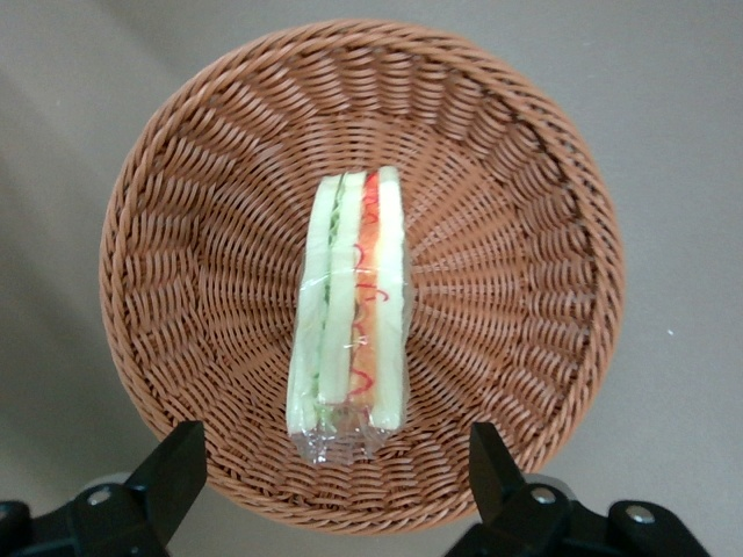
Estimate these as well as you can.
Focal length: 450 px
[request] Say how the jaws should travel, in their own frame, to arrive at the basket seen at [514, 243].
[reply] right: 10.0 centimeters, up: 5.8 centimeters and forward: 12.8 centimeters
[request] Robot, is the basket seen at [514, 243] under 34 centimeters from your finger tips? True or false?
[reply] true
